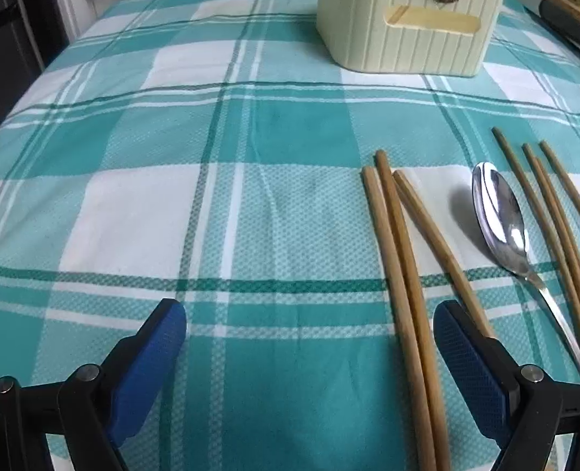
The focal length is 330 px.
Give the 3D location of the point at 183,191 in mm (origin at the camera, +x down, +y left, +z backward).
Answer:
(-25, 61, -184)

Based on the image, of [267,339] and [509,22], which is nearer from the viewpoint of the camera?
[267,339]

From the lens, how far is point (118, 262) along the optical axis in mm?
158

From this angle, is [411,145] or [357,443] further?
[411,145]

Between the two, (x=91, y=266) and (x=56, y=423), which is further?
(x=91, y=266)

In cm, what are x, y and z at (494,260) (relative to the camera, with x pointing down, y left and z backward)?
(1.5, -11.0, -15.6)

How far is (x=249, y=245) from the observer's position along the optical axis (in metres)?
0.17

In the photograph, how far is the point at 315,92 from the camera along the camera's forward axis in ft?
0.78

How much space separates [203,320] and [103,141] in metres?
0.16

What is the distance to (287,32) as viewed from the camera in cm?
30.3

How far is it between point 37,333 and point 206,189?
4.98 inches

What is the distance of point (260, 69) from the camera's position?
0.26 meters

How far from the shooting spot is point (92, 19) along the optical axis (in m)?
0.55

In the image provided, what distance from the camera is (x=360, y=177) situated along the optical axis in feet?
0.62

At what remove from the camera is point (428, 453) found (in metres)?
0.11

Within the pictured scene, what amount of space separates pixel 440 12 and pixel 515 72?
0.16 m

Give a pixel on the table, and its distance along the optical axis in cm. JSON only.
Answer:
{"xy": [148, 189], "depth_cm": 18.5}

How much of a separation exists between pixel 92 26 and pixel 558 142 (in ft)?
1.98
